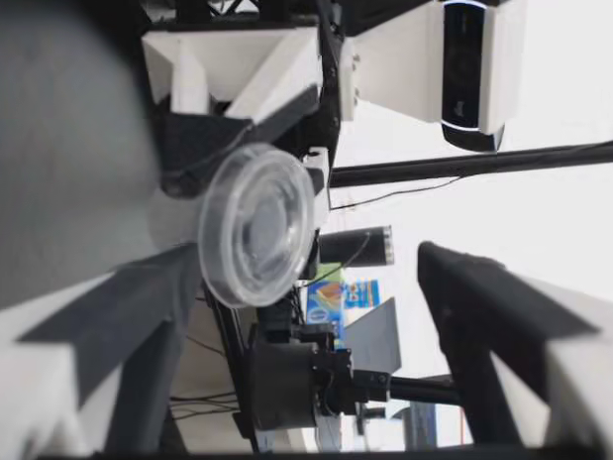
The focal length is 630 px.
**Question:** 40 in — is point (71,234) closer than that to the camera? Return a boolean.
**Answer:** True

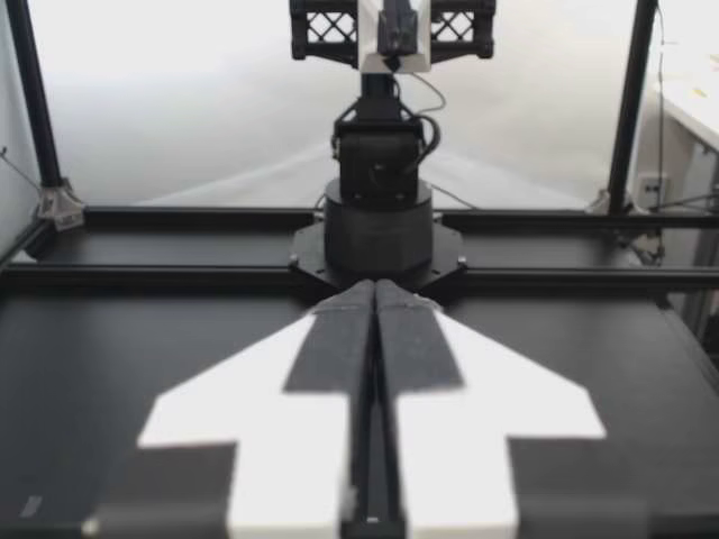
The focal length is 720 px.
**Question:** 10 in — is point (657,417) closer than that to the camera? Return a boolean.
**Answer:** False

